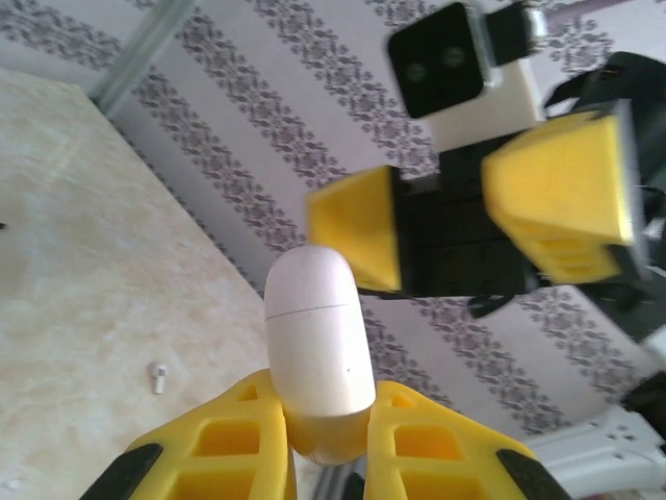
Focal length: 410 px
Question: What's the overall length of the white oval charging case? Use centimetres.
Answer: 4.4cm

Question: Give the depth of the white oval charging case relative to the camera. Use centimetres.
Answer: 7.6cm

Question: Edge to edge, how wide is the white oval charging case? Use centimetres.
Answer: 2.0cm

